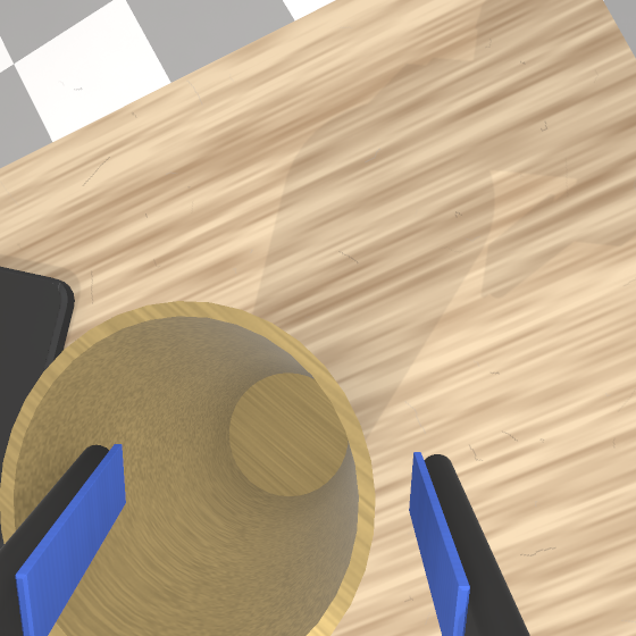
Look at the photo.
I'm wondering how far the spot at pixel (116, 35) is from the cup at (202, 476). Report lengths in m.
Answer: 0.191 meters
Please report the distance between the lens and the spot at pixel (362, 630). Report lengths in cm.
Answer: 20.2 centimeters
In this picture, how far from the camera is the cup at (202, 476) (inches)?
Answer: 7.2 inches
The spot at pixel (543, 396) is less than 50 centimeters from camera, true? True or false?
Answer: true
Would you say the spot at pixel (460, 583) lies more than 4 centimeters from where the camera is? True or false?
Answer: true
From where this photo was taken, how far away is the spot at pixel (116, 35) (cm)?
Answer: 24.0 centimeters
